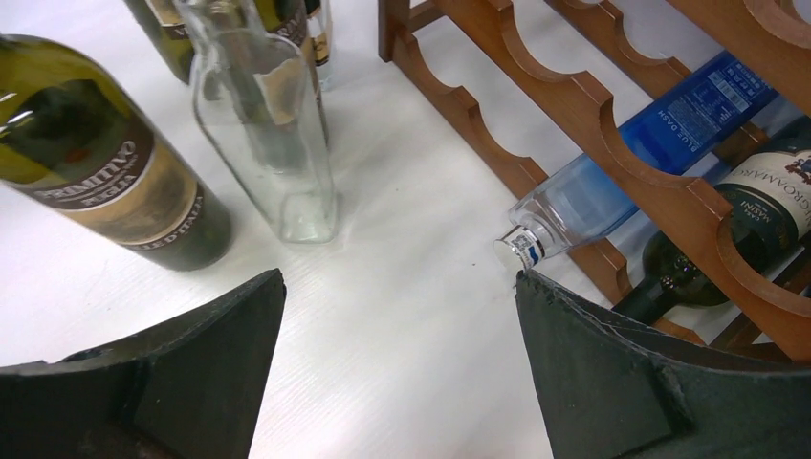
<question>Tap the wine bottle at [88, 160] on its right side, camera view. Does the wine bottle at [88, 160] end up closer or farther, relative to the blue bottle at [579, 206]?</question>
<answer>farther</answer>
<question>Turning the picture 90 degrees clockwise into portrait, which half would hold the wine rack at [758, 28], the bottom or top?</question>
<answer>bottom</answer>
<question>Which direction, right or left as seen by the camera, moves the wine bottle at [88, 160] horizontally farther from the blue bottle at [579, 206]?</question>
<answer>left</answer>
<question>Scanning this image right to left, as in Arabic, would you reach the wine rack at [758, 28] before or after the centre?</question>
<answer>before</answer>
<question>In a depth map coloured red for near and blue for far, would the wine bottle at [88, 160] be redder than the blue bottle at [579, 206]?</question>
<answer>yes</answer>
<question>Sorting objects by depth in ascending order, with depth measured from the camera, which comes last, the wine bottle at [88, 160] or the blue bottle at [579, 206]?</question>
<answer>the blue bottle</answer>
